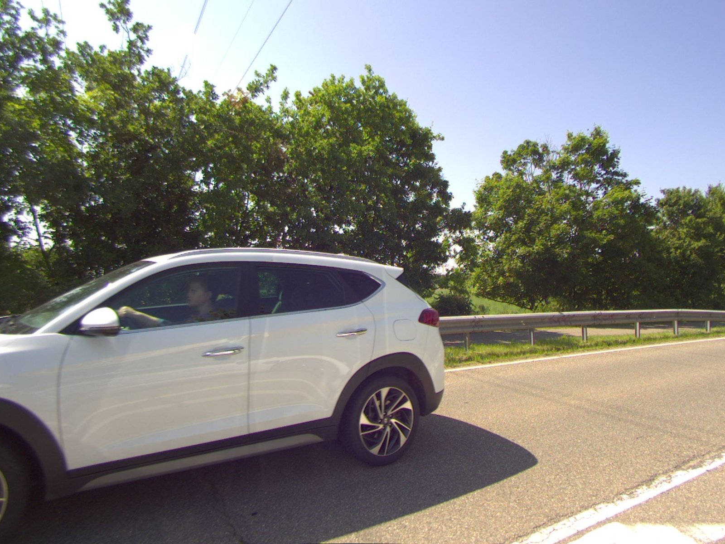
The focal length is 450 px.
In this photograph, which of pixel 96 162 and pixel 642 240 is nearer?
pixel 96 162

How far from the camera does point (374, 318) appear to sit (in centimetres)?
358

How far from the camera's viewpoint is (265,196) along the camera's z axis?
12350 millimetres

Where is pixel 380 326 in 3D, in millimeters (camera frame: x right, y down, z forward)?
(146, 420, 3581)

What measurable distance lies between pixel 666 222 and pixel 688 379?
23.7 m

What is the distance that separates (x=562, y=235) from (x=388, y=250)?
45.3 feet

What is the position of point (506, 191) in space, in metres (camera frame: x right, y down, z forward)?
(6.62, -3.59, 20.72)

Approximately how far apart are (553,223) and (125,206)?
1633 cm

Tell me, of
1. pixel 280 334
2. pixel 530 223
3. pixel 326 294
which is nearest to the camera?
pixel 280 334

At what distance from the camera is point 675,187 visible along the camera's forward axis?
90.3 ft

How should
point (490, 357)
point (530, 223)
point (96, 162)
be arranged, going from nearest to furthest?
point (490, 357) → point (96, 162) → point (530, 223)

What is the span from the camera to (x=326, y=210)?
12.8 m

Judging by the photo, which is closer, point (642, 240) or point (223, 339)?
point (223, 339)

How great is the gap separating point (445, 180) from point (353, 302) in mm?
12273

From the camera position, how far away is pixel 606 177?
2300cm

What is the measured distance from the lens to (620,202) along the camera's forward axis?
2128 centimetres

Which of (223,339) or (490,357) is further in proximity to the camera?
(490,357)

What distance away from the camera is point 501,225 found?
22.5m

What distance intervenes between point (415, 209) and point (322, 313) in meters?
11.6

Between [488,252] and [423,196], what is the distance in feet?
27.8

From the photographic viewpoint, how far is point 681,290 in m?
26.0

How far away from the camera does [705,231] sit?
82.9 ft

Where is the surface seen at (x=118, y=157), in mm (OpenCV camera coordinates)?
(-6096, -2734, 11026)
